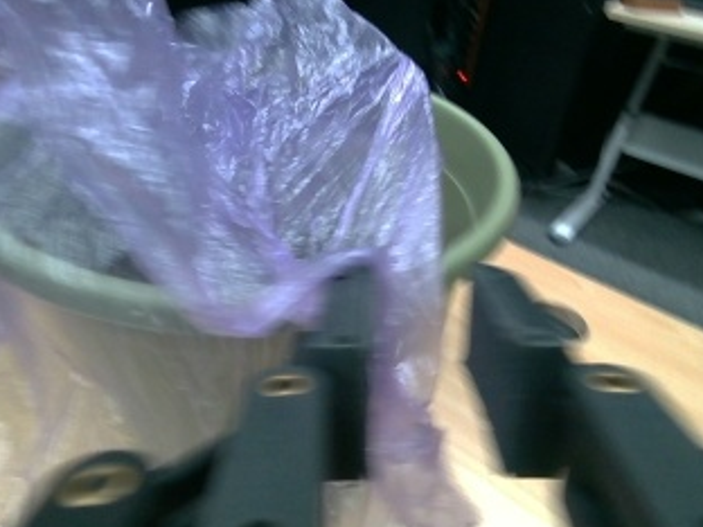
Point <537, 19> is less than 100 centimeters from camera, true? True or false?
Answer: false
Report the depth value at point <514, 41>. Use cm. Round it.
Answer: about 174 centimeters
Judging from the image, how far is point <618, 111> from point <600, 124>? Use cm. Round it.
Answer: about 8 centimeters
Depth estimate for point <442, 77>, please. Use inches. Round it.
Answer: about 76 inches
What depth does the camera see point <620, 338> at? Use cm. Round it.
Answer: about 41 centimeters
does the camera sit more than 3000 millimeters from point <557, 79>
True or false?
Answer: false
